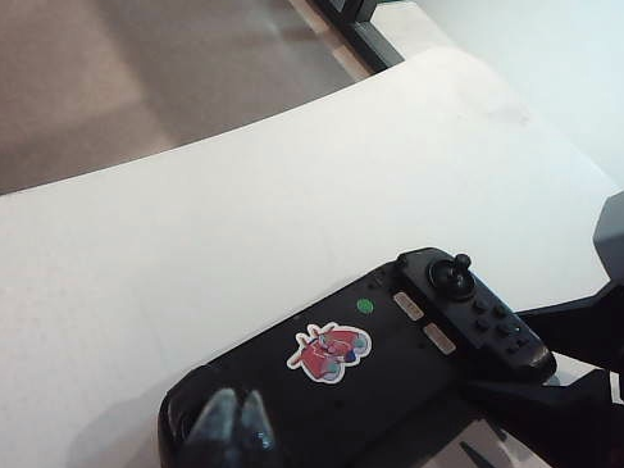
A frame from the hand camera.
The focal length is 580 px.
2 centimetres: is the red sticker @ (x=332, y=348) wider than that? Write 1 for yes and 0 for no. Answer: 1
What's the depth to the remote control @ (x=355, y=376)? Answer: 31.2 centimetres.
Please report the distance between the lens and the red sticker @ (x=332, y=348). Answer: 32.0 centimetres.
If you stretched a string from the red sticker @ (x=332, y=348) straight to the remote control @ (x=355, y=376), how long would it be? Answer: 1.9 centimetres.
